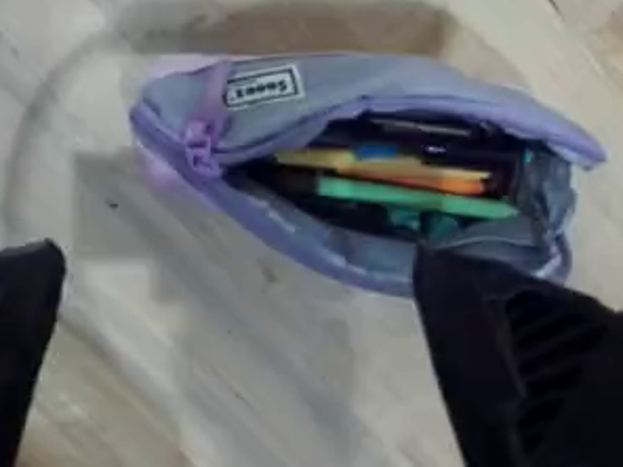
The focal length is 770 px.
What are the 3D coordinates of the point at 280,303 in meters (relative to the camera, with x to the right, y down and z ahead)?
(-0.018, 0.040, 0.441)

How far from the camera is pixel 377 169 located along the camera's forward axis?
15.30 inches

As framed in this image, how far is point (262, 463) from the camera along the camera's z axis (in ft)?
1.53

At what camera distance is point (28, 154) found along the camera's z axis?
398 mm

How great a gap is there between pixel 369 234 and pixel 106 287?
0.492 feet

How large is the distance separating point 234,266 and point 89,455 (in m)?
0.14

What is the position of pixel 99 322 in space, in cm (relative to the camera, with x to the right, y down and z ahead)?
(-12.0, 5.1, 42.9)

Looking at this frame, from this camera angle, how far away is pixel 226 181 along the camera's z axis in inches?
12.84

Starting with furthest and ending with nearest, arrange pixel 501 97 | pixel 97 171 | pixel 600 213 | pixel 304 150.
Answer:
1. pixel 600 213
2. pixel 97 171
3. pixel 304 150
4. pixel 501 97

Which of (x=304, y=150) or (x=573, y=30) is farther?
(x=573, y=30)

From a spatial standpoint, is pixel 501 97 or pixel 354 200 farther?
pixel 354 200

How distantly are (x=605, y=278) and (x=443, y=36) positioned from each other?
0.17m

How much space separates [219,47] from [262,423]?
220 millimetres

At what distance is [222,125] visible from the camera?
1.079 ft

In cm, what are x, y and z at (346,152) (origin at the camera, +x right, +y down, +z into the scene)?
(1.6, -4.0, 38.2)

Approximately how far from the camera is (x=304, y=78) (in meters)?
0.35

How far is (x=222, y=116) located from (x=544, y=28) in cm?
19.3

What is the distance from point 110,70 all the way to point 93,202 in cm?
7.2

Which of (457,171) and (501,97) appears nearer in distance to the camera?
(501,97)

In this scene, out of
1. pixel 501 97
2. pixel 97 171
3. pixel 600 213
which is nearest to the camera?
pixel 501 97

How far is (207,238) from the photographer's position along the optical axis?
42.5 centimetres

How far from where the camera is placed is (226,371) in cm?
44.7

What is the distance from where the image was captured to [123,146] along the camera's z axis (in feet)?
1.33
